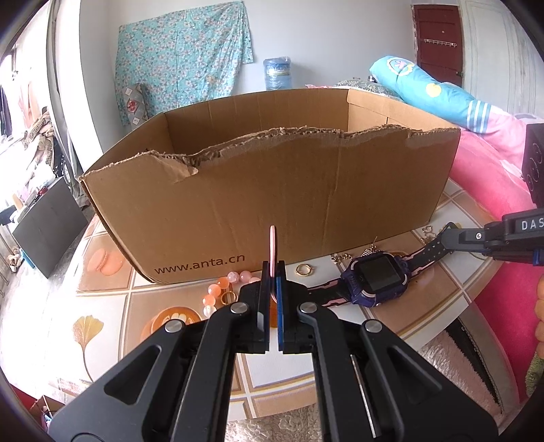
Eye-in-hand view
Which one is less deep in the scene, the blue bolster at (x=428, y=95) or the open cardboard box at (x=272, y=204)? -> open cardboard box
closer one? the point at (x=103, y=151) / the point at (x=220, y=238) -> point at (x=220, y=238)
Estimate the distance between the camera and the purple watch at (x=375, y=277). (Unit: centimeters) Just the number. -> 13.8
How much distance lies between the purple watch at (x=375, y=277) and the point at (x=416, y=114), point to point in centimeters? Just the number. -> 17.6
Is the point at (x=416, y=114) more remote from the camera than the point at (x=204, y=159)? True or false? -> true
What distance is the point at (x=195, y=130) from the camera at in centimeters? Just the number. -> 28.2
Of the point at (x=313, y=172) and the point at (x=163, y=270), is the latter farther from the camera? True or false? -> true
